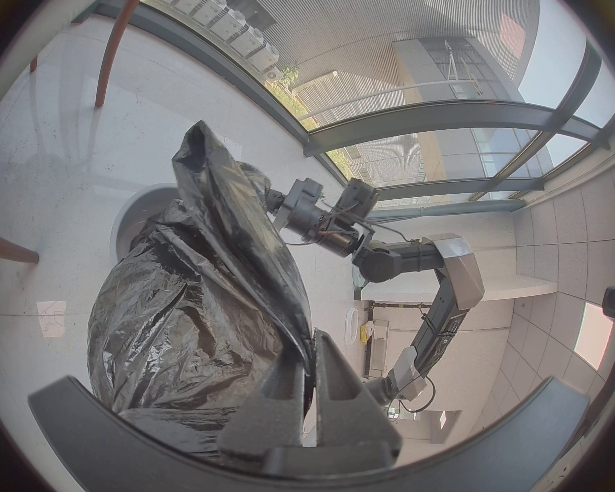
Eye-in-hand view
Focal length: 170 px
Q1. What's the depth to the point at (x=359, y=158) (m)?
A1. 1.57 m.

Q2. So how far away from us is the point at (x=365, y=326) in this picture (m)?
A2. 2.83 m.

Q3. Is the point at (x=367, y=137) more distant from the camera than 2 m?
A3. No.

Q4. distance the point at (x=365, y=326) and the point at (x=346, y=288)
Report lengths in m.
A4. 1.39 m.

Q5. What's the distance from my viewpoint to the point at (x=346, y=288) (m)?
A5. 1.97 m.

Q6. which one closer to camera, the point at (x=403, y=113) or the point at (x=402, y=194)?
A6. The point at (x=403, y=113).

Q7. For this image, determine the depth of the point at (x=328, y=262). Report lengths in m.
A7. 1.51 m.

